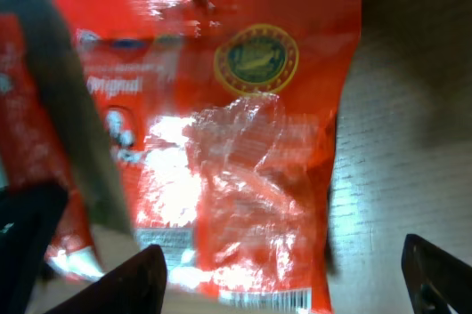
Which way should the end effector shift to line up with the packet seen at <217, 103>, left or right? Hmm, left.
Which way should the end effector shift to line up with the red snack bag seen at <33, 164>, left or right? Hmm, left.
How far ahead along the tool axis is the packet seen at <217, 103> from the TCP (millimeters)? Something like 41 mm.
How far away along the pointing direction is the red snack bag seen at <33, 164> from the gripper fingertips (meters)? Approximately 0.061 m.
